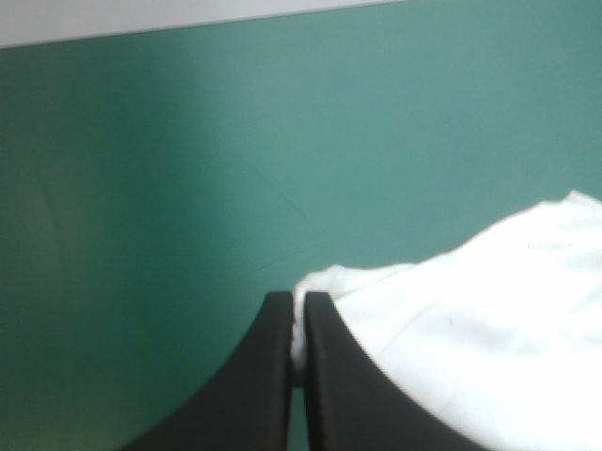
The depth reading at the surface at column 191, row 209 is 468 mm.
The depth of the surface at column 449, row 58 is 583 mm.
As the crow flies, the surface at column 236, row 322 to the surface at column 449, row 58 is 411 mm.
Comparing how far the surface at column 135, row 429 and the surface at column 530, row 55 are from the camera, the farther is the surface at column 530, row 55.
